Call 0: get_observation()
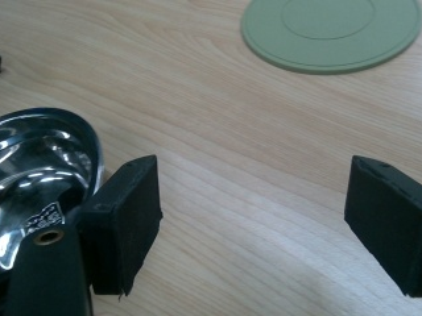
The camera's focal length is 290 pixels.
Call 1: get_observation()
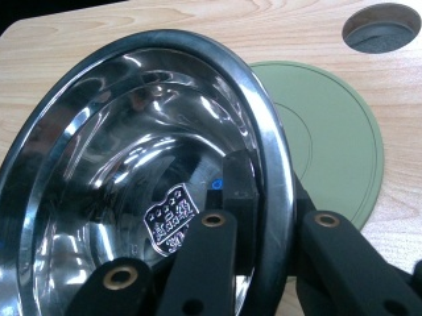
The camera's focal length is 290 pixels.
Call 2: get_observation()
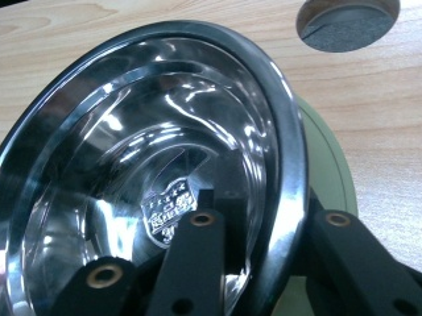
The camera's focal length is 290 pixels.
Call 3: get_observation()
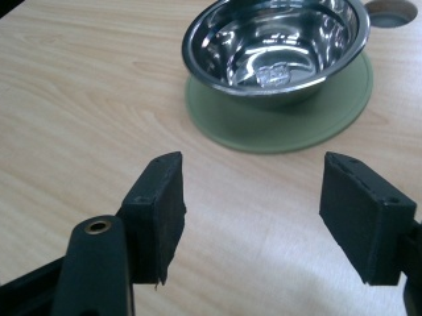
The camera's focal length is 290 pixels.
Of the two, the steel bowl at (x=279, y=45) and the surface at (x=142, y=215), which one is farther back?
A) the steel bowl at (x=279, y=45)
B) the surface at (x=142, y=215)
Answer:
A) the steel bowl at (x=279, y=45)
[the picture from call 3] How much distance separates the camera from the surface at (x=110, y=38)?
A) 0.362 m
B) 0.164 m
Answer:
A) 0.362 m
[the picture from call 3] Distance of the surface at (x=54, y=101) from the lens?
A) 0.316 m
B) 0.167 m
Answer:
A) 0.316 m
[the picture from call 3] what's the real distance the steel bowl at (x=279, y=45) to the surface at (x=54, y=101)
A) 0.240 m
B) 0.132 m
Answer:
A) 0.240 m
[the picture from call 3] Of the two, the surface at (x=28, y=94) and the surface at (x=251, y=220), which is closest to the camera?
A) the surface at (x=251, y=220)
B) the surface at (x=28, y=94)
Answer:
A) the surface at (x=251, y=220)
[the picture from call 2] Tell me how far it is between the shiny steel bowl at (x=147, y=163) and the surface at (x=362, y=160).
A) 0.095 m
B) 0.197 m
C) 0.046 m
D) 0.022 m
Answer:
A) 0.095 m
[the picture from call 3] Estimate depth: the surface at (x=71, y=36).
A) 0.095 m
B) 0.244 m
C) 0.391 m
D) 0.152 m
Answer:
C) 0.391 m
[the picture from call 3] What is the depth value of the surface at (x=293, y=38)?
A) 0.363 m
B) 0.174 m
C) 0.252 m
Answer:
C) 0.252 m
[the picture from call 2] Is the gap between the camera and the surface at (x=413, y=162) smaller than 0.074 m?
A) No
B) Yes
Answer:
A) No
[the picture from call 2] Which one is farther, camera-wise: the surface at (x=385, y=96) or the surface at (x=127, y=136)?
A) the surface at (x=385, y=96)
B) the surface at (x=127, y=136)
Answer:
B) the surface at (x=127, y=136)
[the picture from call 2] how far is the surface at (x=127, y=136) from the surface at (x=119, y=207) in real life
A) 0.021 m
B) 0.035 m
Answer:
B) 0.035 m
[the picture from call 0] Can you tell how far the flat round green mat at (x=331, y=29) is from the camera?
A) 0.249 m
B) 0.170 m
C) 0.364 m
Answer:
A) 0.249 m
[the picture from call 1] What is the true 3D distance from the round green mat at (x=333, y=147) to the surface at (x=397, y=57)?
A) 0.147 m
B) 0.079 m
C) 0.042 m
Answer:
B) 0.079 m
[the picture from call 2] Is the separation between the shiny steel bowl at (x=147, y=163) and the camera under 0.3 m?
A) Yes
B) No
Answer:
A) Yes
